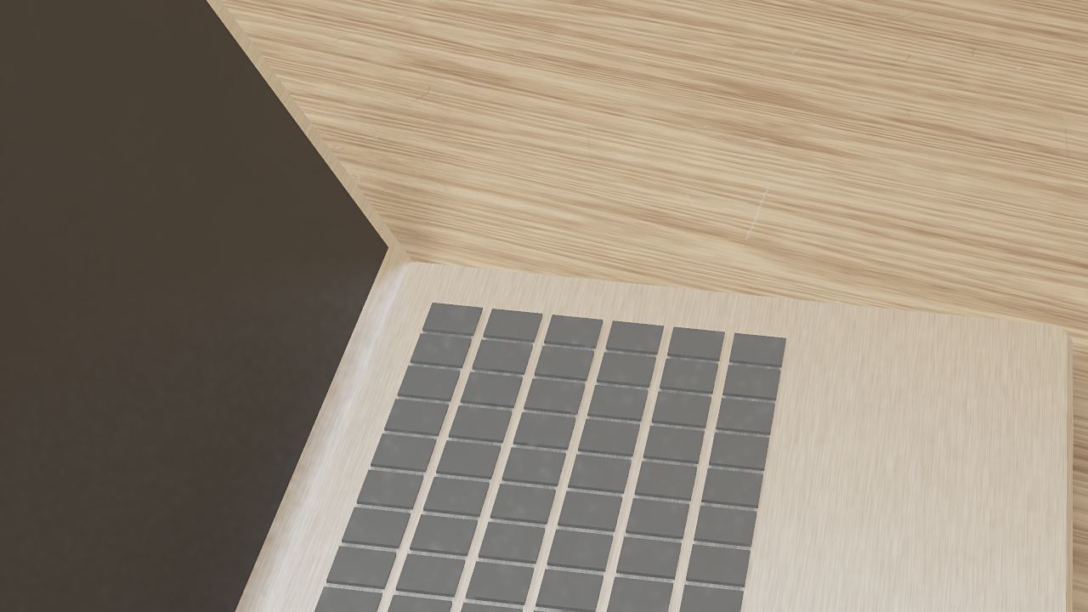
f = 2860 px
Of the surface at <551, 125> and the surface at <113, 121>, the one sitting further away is the surface at <551, 125>.
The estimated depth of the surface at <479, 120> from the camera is 103.3 cm.
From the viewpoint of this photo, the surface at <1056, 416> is 84.8 cm away.
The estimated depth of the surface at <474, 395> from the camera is 85.0 cm.
